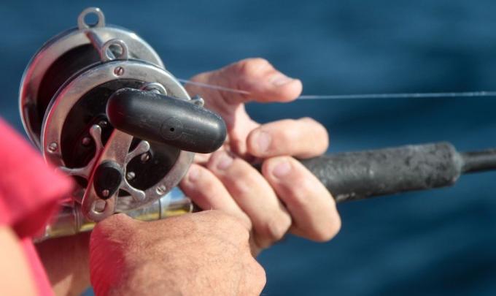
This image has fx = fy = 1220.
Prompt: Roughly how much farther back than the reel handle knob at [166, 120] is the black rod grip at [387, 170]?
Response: 7 in

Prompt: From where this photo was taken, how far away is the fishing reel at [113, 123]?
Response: 24 in

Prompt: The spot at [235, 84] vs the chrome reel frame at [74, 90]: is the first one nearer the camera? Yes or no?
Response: no

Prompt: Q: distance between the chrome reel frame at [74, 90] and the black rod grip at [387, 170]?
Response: 10 in

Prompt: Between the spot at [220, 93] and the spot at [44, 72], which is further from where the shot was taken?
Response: the spot at [220, 93]

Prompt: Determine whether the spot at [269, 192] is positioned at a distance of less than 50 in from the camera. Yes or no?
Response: yes

